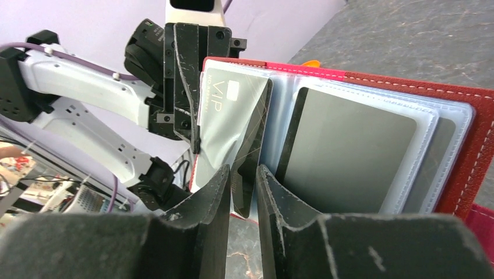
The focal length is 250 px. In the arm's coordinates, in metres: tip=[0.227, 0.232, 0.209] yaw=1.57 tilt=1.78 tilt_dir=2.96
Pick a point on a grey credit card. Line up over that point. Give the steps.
Grey credit card: pixel (349, 138)
Where the gripper would land: (243, 169)
Gap right in the picture ≈ 0.060 m
Gap up in the picture ≈ -0.019 m (as if seen from straight overhead; perspective puts the point's pixel above the landing spot)
Picture right, in the arm's axes = (cos(yaw), sin(yaw)) = (cos(1.57), sin(1.57)) = (0.001, 1.000)
Picture up, in the arm's axes = (-sin(yaw), cos(yaw)) = (-1.000, 0.001)
Move = gap right · picture right + gap up · picture up = 0.060 · (0.001, 1.000) + (-0.019) · (-1.000, 0.001) = (0.019, 0.060) m
Target = tip + move = (0.227, 0.232) + (0.019, 0.060) = (0.246, 0.292) m
Length of the move = √(0.019² + 0.060²) = 0.063 m
Already lined up (within 0.02 m)? 0.063 ≥ 0.02, so no
